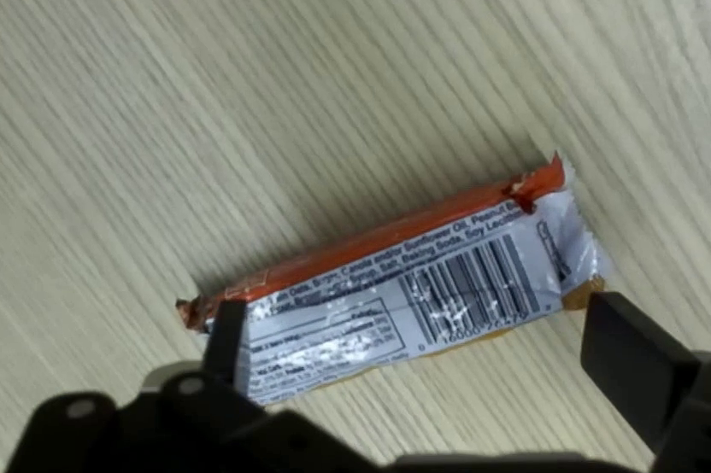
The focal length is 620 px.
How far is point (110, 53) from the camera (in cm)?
19.3
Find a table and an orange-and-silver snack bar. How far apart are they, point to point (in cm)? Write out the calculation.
Table: pixel (89, 163), depth ≈ 20.4 cm
Orange-and-silver snack bar: pixel (391, 295), depth ≈ 17.1 cm
Difference in the image plane ≈ 10.3 cm
Depth difference = 20.4 − 17.1 = 3.3 cm
Total distance = √(difference in the image plane² + depth difference²) = √(10.3² + 3.3²) = 10.8 cm
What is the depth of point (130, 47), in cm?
19.1
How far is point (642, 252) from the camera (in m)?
0.183
